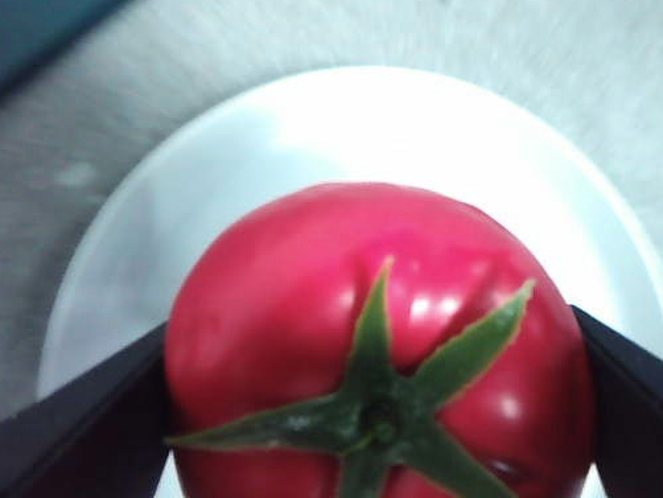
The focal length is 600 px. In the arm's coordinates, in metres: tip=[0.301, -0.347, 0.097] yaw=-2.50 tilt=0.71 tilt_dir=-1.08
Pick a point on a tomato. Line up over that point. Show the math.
Tomato: pixel (379, 326)
Where the gripper would land: (386, 325)
Gap right in the picture ~ -0.005 m
Gap up in the picture ~ -0.003 m
Picture right, in the arm's axes = (cos(yaw), sin(yaw)) = (cos(-2.50), sin(-2.50)) = (-0.801, -0.598)
Picture up, in the arm's axes = (-sin(yaw), cos(yaw)) = (0.598, -0.801)
Move = gap right * picture right + gap up * picture up = -0.005 * (-0.801, -0.598) + (-0.003) * (0.598, -0.801) = (0.002, 0.005) m
Target = tip + move = (0.301, -0.347) + (0.002, 0.005) = (0.303, -0.342) m
Distance to move = sqrt(0.002**2 + 0.005**2) = 0.005 m
Lined up to begin with (within 0.02 m)? 0.005 < 0.02, so yes
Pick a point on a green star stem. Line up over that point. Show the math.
Green star stem: pixel (379, 411)
Where the gripper would land: (386, 325)
Gap right in the picture ~ -0.005 m
Gap up in the picture ~ -0.016 m
Picture right, in the arm's axes = (cos(yaw), sin(yaw)) = (cos(-2.50), sin(-2.50)) = (-0.801, -0.598)
Picture up, in the arm's axes = (-sin(yaw), cos(yaw)) = (0.598, -0.801)
Move = gap right * picture right + gap up * picture up = -0.005 * (-0.801, -0.598) + (-0.016) * (0.598, -0.801) = (-0.006, 0.016) m
Target = tip + move = (0.301, -0.347) + (-0.006, 0.016) = (0.295, -0.331) m
Distance to move = sqrt((-0.006)**2 + 0.016**2) = 0.017 m
Lined up to begin with (within 0.02 m)? 0.017 < 0.02, so yes
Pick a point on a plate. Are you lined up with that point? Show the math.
Plate: pixel (211, 180)
Where the gripper would land: (386, 325)
Gap right in the picture ~ -0.049 m
Gap up in the picture ~ 0.054 m
Picture right, in the arm's axes = (cos(yaw), sin(yaw)) = (cos(-2.50), sin(-2.50)) = (-0.801, -0.598)
Picture up, in the arm's axes = (-sin(yaw), cos(yaw)) = (0.598, -0.801)
Move = gap right * picture right + gap up * picture up = -0.049 * (-0.801, -0.598) + 0.054 * (0.598, -0.801) = (0.072, -0.014) m
Target = tip + move = (0.301, -0.347) + (0.072, -0.014) = (0.373, -0.361) m
Distance to move = sqrt(0.072**2 + (-0.014)**2) = 0.073 m
Lined up (within 0.02 m)? 0.073 >= 0.02, so no
